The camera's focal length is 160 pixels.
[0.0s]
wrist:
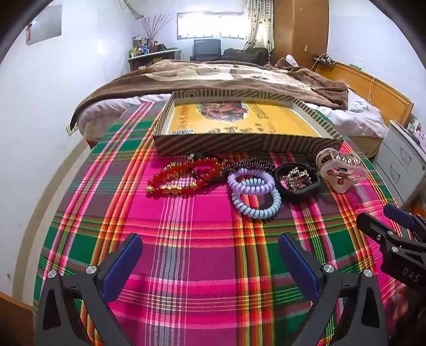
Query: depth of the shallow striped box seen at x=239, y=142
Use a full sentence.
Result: From the lens, the shallow striped box seen at x=239, y=142 is about 8.5 inches away.
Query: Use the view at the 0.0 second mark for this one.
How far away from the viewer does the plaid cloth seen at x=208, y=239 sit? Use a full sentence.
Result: Judging by eye, the plaid cloth seen at x=208, y=239 is 5.7 inches from the camera.
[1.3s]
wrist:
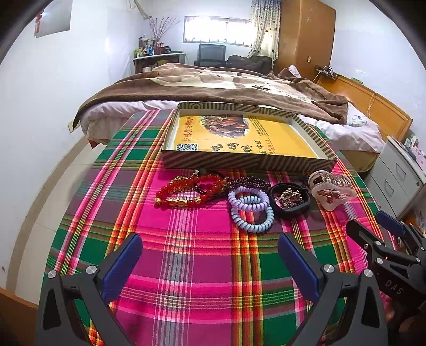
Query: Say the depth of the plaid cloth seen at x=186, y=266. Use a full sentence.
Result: The plaid cloth seen at x=186, y=266 appears at a camera distance of 5.9 inches.
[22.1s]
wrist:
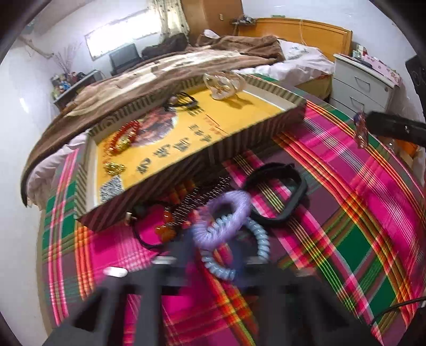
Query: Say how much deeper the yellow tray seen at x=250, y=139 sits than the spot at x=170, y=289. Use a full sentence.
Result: The distance from the camera to the yellow tray seen at x=250, y=139 exceeds that to the spot at x=170, y=289 by 4.3 inches.
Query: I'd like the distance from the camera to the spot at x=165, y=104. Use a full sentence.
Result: Along the camera's viewing axis, the spot at x=165, y=104 is 11.3 inches out.
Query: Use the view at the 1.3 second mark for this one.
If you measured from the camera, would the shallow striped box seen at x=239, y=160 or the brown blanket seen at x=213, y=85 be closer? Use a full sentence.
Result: Measured from the camera, the closer of the shallow striped box seen at x=239, y=160 and the brown blanket seen at x=213, y=85 is the shallow striped box.
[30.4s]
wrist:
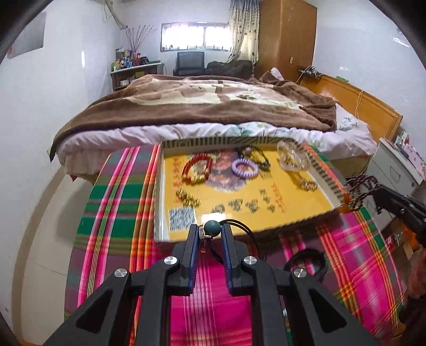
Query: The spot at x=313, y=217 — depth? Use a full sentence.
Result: Relative to the camera, the spot at x=313, y=217 sits at a depth of 8.0 inches.
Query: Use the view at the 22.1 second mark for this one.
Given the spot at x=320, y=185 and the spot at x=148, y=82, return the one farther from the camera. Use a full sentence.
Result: Checking the spot at x=320, y=185 against the spot at x=148, y=82, the farther from the camera turns out to be the spot at x=148, y=82.
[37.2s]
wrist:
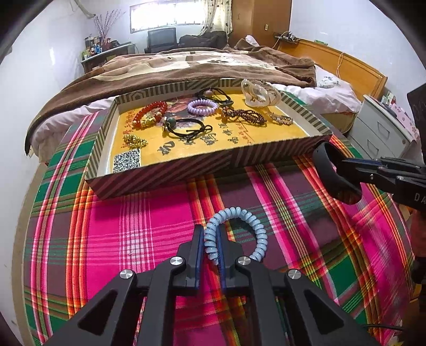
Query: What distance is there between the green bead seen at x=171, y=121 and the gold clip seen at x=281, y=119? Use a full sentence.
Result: The 3D distance between the green bead seen at x=171, y=121 and the gold clip seen at x=281, y=119 comes to 7.3 inches.
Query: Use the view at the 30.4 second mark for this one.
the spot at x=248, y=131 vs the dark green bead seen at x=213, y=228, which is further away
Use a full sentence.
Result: Checking the spot at x=248, y=131 against the dark green bead seen at x=213, y=228, the farther from the camera turns out to be the spot at x=248, y=131.
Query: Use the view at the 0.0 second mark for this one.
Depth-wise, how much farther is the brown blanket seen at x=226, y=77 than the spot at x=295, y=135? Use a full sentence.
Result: Behind the spot at x=295, y=135, at a greater camera distance, sits the brown blanket seen at x=226, y=77, by 23.9 inches.
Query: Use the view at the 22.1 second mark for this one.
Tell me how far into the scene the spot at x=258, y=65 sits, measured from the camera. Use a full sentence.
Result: Judging by eye, the spot at x=258, y=65 is 24.7 inches from the camera.
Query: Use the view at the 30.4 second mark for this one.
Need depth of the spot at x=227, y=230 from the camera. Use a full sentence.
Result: From where the picture was taken, the spot at x=227, y=230 is about 4.2 inches away.
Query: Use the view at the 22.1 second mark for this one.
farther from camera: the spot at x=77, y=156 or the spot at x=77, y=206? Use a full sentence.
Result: Measured from the camera, the farther of the spot at x=77, y=156 and the spot at x=77, y=206 is the spot at x=77, y=156.
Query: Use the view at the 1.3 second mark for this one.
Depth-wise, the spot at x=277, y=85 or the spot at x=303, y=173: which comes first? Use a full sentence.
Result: The spot at x=277, y=85 and the spot at x=303, y=173 differ in depth, and the closer of them is the spot at x=303, y=173.
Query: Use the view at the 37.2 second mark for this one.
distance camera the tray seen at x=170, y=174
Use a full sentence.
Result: The tray seen at x=170, y=174 appears at a camera distance of 6.0 inches.
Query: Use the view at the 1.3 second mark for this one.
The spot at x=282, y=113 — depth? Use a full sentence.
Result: The spot at x=282, y=113 sits 15.9 inches from the camera.
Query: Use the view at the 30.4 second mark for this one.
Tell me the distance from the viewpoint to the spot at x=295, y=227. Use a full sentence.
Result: Measured from the camera, the spot at x=295, y=227 is 8.3 inches away.
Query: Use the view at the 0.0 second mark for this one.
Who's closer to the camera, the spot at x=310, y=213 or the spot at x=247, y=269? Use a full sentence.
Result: The spot at x=310, y=213 and the spot at x=247, y=269 differ in depth, and the closer of them is the spot at x=247, y=269.
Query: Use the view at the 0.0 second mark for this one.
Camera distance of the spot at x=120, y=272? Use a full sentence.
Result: From where the picture was taken, the spot at x=120, y=272 is about 2.8 inches away.
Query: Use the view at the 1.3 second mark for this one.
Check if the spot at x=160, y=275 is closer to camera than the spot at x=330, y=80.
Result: yes
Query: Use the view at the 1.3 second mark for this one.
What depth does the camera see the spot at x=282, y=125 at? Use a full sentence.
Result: Judging by eye, the spot at x=282, y=125 is 15.6 inches from the camera.
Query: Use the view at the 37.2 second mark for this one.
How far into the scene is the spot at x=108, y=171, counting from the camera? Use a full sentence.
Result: The spot at x=108, y=171 appears at a camera distance of 6.8 inches.
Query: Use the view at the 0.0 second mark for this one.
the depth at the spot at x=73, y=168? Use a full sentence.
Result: Judging by eye, the spot at x=73, y=168 is 39.3 inches from the camera.
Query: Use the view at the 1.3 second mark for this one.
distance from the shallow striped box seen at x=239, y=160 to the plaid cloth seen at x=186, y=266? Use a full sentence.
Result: The Euclidean distance from the shallow striped box seen at x=239, y=160 to the plaid cloth seen at x=186, y=266 measures 6.5 inches.
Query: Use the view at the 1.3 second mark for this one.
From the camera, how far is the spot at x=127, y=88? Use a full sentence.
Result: The distance between the camera and the spot at x=127, y=88 comes out to 24.9 inches.
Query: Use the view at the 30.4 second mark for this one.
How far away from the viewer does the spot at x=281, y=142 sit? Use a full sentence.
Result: Judging by eye, the spot at x=281, y=142 is 12.8 inches from the camera.
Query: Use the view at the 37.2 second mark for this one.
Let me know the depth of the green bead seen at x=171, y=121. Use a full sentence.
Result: The green bead seen at x=171, y=121 lies at roughly 8.4 inches from the camera.
